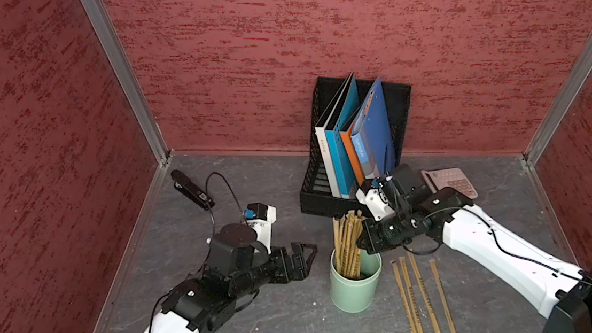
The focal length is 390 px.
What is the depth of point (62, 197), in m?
0.806
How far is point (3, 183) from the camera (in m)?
0.662
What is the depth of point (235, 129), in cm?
119.3
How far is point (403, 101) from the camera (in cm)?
103.4
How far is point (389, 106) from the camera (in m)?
1.070
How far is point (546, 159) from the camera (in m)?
1.202
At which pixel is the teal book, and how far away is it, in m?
(340, 164), 0.924 m
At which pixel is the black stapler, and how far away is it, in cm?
(182, 184), 110.9 cm
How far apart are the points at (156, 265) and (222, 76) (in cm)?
52.5
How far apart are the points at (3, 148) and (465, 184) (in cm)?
106.9
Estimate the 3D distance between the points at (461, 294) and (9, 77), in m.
1.026
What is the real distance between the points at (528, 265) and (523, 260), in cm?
0.9
